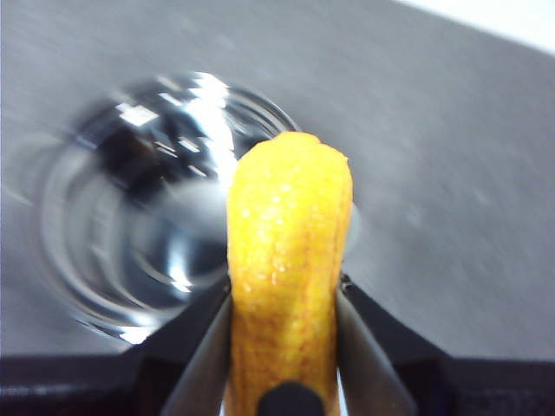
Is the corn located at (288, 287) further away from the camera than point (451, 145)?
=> No
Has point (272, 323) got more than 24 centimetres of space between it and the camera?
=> No
